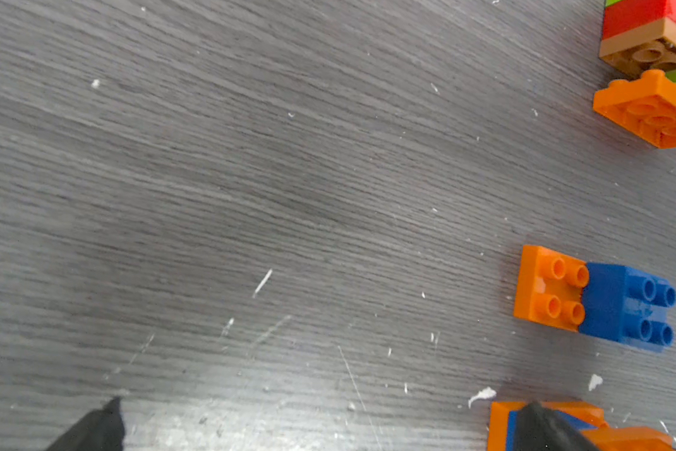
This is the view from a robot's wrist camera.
Does the blue square lego brick seen at [627, 297] surpass 1 in in width? Return a boolean.
Answer:
True
